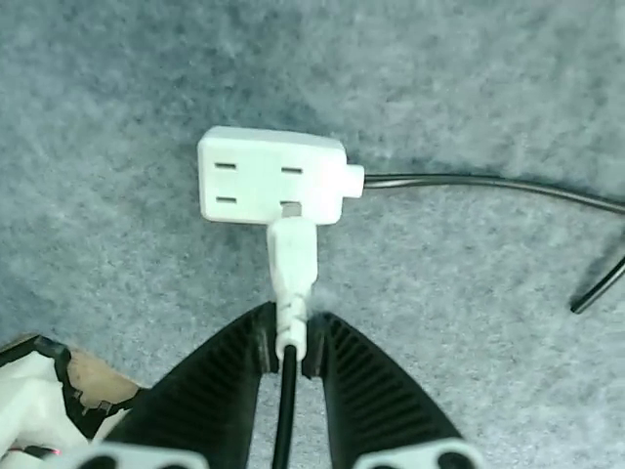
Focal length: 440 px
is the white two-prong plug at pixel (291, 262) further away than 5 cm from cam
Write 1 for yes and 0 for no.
1

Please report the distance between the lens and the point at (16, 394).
about 17.1 cm

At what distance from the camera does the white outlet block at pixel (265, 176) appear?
about 14.5 cm

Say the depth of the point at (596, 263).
about 18.1 cm

